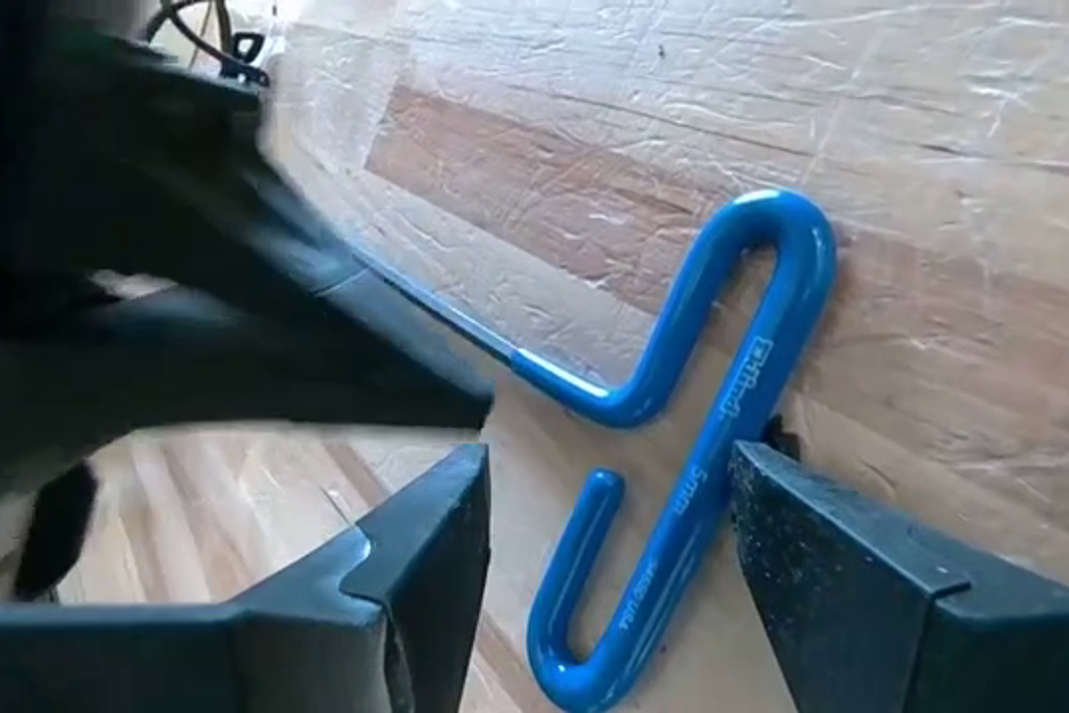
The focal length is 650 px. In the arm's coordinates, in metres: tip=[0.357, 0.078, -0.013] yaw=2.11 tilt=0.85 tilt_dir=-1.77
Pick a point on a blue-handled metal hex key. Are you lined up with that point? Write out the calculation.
Blue-handled metal hex key: at (711, 454)
Where the gripper would land if lowered straight down: (662, 469)
Gap right in the image ≈ 0.012 m
Gap up in the image ≈ 0.002 m
Image right, in the arm's axes = (cos(yaw), sin(yaw)) = (cos(2.11), sin(2.11)) = (-0.513, 0.858)
Image up, in the arm's axes = (-sin(yaw), cos(yaw)) = (-0.858, -0.513)
Move = gap right × image right + gap up × image up = 0.012 × (-0.513, 0.858) + 0.002 × (-0.858, -0.513) = (-0.008, 0.009) m
Goal = tip + move = (0.357, 0.078) + (-0.008, 0.009) = (0.349, 0.087) m
Length of the move = √((-0.008)² + 0.009²) = 0.012 m
Lined up (within 0.02 m)? 0.012 < 0.02, so yes
